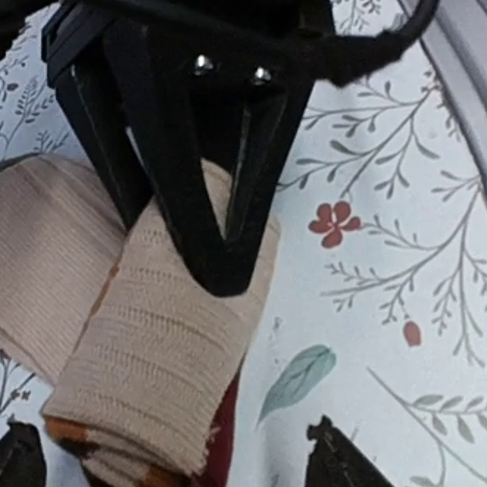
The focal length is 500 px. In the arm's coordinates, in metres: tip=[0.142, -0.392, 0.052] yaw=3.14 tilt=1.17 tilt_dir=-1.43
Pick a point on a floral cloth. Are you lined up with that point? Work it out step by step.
Floral cloth: pixel (393, 337)
Going straight down, the gripper lands at: (190, 461)
Offset right in the image ~ 0.054 m
Offset up in the image ~ 0.036 m
Image right, in the arm's axes = (cos(yaw), sin(yaw)) = (cos(3.14), sin(3.14)) = (-1.000, 0.002)
Image up, in the arm's axes = (-sin(yaw), cos(yaw)) = (-0.002, -1.000)
Move = offset right * image right + offset up * image up = 0.054 * (-1.000, 0.002) + 0.036 * (-0.002, -1.000) = (-0.054, -0.036) m
Target = tip + move = (0.142, -0.392) + (-0.054, -0.036) = (0.088, -0.428) m
Distance to move = sqrt((-0.054)**2 + (-0.036)**2) = 0.065 m
Lined up (within 0.02 m)? 0.065 >= 0.02, so no
